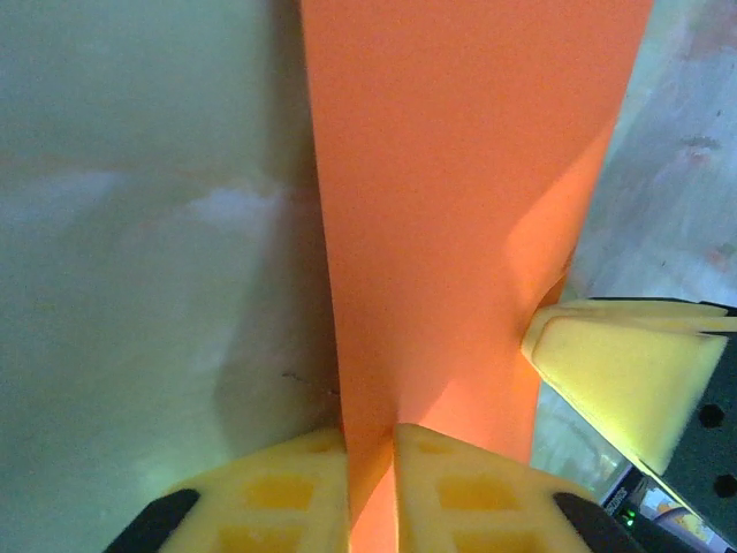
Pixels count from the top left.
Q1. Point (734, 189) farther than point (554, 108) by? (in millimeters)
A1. ~183 mm

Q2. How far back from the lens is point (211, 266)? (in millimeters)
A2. ~62 mm

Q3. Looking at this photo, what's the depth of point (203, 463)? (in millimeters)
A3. ~72 mm

